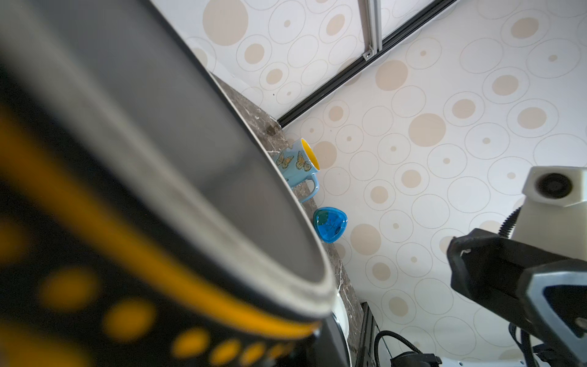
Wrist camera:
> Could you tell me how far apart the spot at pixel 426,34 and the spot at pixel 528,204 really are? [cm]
About 73.7 cm.
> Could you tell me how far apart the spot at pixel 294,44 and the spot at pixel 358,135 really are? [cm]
About 36.3 cm.
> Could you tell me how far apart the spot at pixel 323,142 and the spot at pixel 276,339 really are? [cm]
About 79.8 cm.
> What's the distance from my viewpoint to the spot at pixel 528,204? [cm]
Maybe 19.9 cm.
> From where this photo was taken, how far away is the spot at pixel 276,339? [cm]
Looks like 6.4 cm.
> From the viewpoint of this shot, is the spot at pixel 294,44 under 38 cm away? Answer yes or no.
No
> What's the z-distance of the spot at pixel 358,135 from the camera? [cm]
77.0 cm or so.
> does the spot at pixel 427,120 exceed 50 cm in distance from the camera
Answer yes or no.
Yes
